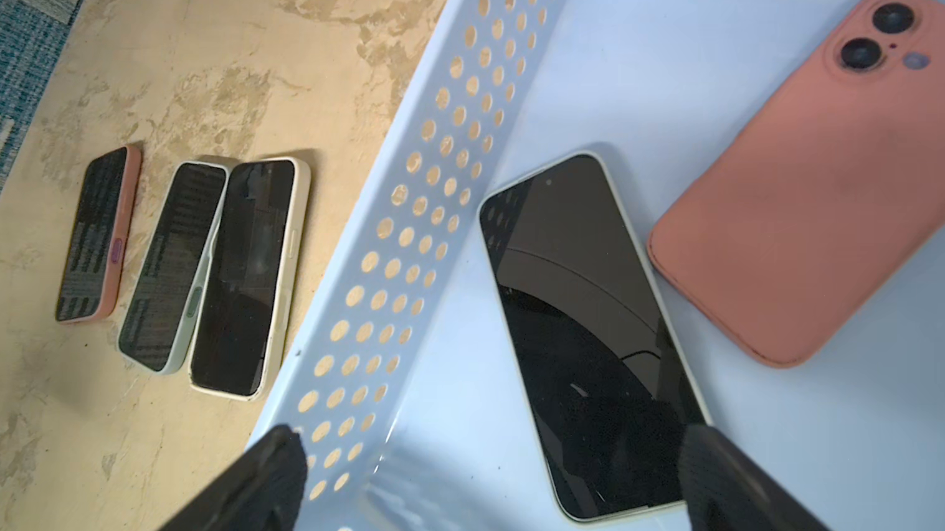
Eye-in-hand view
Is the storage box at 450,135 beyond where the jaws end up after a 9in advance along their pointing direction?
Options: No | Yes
No
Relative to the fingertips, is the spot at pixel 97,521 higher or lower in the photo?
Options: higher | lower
lower
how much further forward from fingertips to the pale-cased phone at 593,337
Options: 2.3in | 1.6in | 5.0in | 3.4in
3.4in
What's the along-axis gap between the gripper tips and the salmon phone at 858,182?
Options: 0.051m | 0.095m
0.095m
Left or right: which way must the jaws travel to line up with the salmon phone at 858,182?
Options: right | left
right
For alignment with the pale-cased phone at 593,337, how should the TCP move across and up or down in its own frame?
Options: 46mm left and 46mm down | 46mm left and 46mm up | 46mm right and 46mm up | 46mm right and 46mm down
46mm right and 46mm down
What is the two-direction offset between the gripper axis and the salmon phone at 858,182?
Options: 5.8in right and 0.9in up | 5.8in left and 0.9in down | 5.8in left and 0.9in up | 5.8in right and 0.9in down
5.8in right and 0.9in up
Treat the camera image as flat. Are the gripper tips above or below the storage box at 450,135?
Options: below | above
below
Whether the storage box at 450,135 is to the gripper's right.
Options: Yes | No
No
